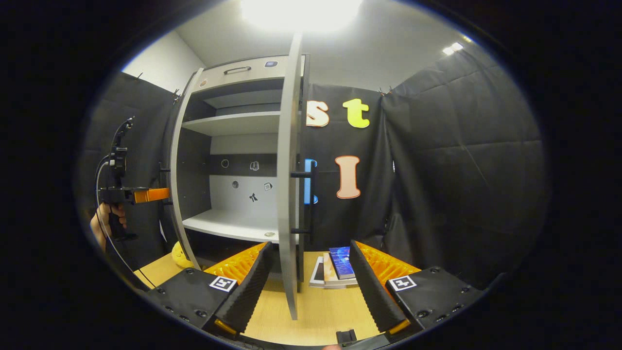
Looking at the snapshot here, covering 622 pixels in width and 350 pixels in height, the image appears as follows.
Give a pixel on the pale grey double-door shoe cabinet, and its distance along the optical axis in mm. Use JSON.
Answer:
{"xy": [233, 146], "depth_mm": 716}

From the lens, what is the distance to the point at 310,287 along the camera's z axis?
56.3 centimetres

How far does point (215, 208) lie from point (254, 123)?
1.839 ft

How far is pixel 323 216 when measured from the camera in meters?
1.059

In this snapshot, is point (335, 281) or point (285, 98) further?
point (335, 281)

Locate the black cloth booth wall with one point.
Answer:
[462, 184]

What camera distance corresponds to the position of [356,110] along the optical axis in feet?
3.425

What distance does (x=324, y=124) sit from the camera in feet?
3.435

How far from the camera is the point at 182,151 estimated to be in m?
0.473

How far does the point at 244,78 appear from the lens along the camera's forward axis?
1.357 ft

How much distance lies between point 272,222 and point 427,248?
0.841 m

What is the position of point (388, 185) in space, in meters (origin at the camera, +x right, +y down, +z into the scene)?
(0.525, 0.053, 0.990)

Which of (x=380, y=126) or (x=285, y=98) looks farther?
(x=380, y=126)

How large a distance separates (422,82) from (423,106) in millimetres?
180

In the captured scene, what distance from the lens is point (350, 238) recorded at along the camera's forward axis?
106.9 centimetres

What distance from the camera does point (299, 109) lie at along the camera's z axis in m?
0.418

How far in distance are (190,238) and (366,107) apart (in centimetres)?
143.3

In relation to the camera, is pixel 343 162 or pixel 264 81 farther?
pixel 343 162

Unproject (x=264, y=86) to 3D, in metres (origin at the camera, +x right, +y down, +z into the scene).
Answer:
(-0.185, -0.406, 0.490)
